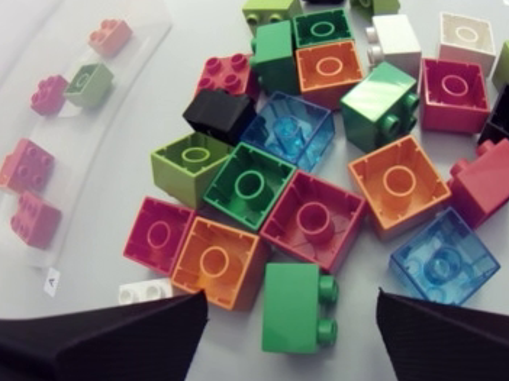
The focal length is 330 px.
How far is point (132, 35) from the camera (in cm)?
19.9
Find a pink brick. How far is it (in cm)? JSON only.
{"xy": [35, 219], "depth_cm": 15.8}
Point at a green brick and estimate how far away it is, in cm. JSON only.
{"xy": [302, 290], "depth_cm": 11.1}
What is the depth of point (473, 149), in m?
0.143
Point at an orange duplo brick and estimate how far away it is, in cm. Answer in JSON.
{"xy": [402, 187], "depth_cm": 13.3}
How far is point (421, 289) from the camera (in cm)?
11.1
